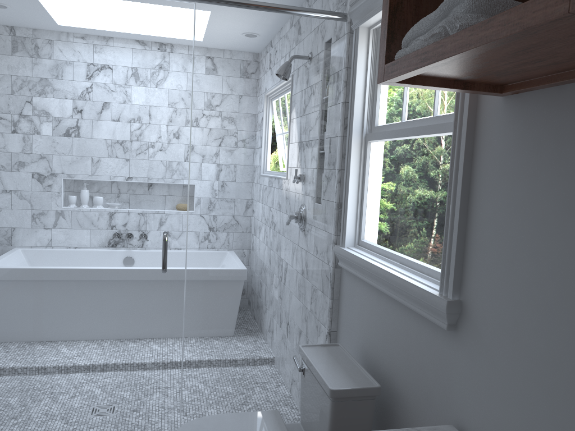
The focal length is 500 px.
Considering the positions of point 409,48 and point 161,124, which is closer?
point 409,48

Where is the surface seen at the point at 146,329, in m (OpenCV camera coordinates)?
(-1.45, 1.18, 5.13)

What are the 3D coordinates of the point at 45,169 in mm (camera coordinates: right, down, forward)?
(-2928, -554, 6031)

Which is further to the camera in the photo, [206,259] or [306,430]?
[206,259]

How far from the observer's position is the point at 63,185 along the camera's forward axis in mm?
6037

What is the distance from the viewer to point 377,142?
198 inches

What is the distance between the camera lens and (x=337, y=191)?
2436mm

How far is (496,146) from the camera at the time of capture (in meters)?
1.33

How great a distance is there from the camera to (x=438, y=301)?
1.49 m

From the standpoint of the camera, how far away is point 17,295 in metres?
4.93

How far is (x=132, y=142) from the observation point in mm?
6424

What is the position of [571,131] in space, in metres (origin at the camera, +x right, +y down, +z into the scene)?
(0.62, -0.18, 1.08)

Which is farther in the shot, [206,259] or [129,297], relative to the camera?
[206,259]

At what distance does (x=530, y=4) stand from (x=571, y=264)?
1.99ft

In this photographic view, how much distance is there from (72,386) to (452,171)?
4.01m

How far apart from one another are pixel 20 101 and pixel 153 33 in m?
1.95

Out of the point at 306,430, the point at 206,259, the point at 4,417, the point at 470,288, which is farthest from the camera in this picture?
the point at 206,259

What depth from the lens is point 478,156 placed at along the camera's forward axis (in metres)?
1.41

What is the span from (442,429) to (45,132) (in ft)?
20.0

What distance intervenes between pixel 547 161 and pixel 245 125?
6.18 metres

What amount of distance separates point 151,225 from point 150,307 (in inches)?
51.0

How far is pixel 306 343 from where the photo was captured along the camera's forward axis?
493 cm

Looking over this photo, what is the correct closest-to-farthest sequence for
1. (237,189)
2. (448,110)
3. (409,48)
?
1. (409,48)
2. (237,189)
3. (448,110)
